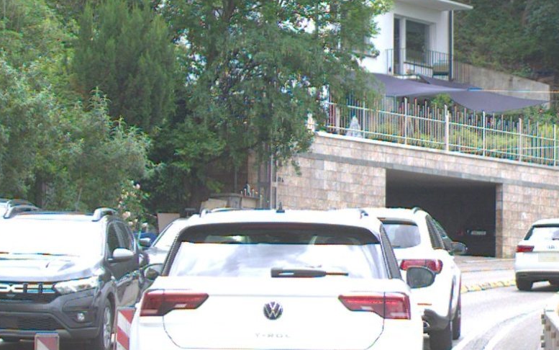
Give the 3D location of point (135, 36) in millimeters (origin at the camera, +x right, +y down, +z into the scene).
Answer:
(-2928, -2805, 50301)

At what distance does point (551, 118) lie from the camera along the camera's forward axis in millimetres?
78413

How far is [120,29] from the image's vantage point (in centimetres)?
5129

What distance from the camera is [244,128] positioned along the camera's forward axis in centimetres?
5750

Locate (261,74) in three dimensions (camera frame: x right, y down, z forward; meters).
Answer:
(-0.43, -2.42, 60.03)

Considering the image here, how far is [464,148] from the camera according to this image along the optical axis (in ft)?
259

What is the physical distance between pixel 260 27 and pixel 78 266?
3345 cm

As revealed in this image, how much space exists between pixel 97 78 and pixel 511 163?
911 inches

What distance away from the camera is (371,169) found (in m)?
64.4

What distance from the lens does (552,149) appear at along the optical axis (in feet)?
239

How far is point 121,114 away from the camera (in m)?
47.9

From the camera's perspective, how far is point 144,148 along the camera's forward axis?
47763 mm

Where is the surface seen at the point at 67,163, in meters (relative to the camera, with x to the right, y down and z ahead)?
(-4.07, -0.21, 47.53)

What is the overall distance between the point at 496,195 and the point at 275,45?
74.5 feet

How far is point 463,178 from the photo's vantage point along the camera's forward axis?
235 ft
